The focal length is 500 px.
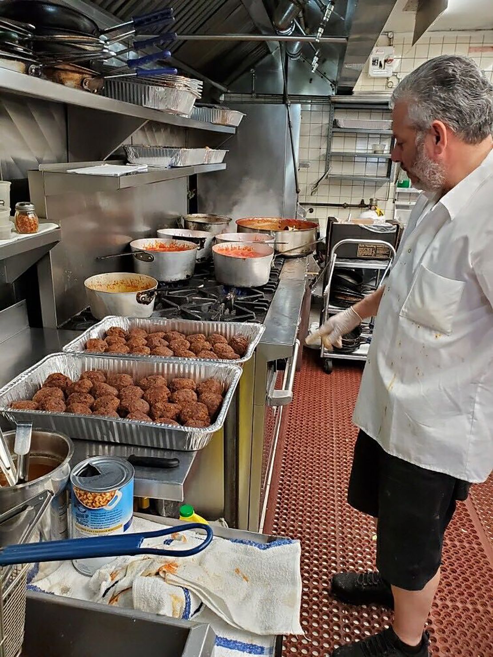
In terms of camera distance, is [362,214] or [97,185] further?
[362,214]

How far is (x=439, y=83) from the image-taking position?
120cm

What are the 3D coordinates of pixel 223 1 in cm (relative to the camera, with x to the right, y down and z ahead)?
(-13, -182, 277)

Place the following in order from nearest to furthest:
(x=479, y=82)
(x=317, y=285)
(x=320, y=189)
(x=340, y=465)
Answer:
(x=479, y=82) → (x=340, y=465) → (x=317, y=285) → (x=320, y=189)

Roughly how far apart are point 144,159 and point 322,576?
6.34 ft

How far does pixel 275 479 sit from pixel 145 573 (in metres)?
1.64

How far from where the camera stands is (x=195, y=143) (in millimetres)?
3672

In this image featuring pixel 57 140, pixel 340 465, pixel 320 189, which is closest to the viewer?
pixel 57 140

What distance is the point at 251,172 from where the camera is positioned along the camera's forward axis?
3871 mm

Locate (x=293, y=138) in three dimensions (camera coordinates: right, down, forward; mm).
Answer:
(367, -1478, 3867)

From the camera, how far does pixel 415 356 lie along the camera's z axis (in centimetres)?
128

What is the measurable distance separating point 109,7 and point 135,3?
13cm

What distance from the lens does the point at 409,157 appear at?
4.28 feet

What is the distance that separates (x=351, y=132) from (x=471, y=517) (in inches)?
159

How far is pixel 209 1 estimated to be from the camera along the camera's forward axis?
269 cm

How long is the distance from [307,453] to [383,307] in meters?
1.52

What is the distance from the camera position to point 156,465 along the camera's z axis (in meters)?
1.07

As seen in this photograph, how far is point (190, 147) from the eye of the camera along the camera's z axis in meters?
3.51

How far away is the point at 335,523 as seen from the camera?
2225 millimetres

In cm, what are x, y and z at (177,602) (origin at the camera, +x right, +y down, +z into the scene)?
(-12, 48, 88)

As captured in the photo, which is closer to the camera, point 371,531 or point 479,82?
point 479,82

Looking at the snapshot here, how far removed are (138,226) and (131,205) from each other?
134 mm

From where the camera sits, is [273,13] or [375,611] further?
[273,13]
